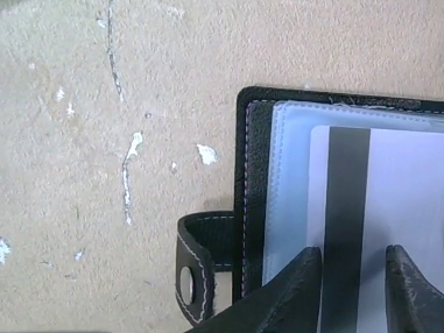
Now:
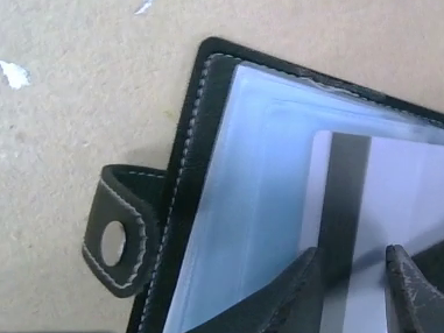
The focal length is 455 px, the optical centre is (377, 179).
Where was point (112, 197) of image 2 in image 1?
moved
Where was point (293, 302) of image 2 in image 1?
on the gripper
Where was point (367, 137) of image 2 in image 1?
moved
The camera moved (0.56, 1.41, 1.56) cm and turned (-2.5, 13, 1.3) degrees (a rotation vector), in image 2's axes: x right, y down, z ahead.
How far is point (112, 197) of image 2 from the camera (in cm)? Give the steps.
In image 1: it moved, so can't triangulate
Estimated depth ≈ 10.4 cm
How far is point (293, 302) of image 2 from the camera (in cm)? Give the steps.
In image 1: it moves with the camera, so can't triangulate
Estimated depth ≈ 9.5 cm
